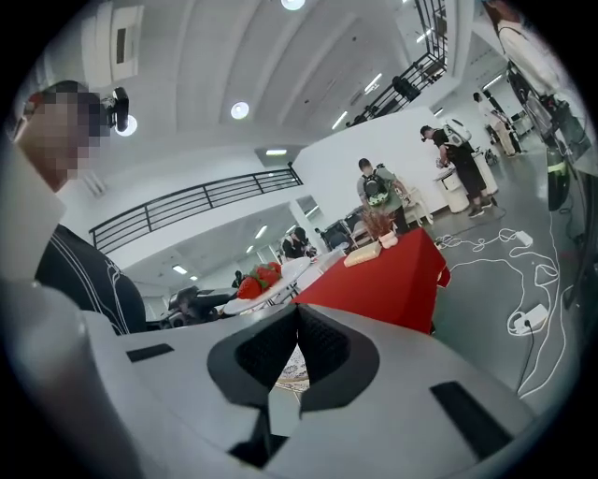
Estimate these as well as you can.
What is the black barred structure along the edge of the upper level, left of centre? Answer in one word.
Railing
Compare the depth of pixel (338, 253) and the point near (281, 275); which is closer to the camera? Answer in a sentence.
The point near (281, 275) sits closer.
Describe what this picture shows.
A tilted fisheye view past a gripper's black jaws shows a large white indoor hall with a table draped in red, several people standing around, and white cables on the grey floor.
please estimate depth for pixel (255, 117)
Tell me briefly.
Around 12.4 feet.
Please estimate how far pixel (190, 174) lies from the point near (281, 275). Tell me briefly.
Looks like 14.5 feet.
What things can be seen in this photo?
A gripper, a red-covered table, people, backpacks, white cables, power strips, railings and ceiling lights.
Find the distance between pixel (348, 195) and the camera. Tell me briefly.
Depth: 11.7 feet.
